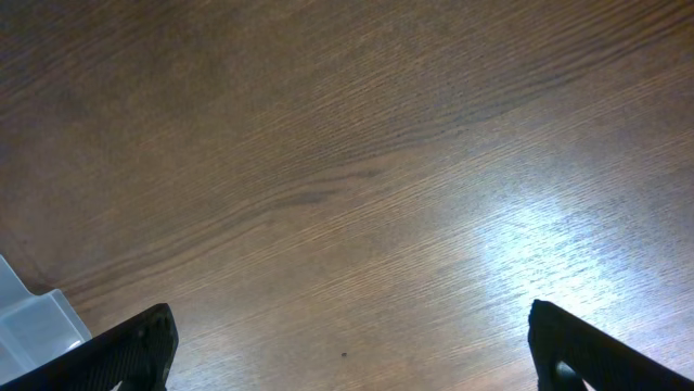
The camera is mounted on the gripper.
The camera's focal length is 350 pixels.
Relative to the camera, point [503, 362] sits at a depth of 32 cm.
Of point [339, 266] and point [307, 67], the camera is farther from point [339, 266].
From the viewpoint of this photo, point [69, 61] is 27 cm away.
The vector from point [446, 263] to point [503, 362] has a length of 12 cm.
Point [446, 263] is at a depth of 30 cm.
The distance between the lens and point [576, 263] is 30 cm.
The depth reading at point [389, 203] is 29 cm.
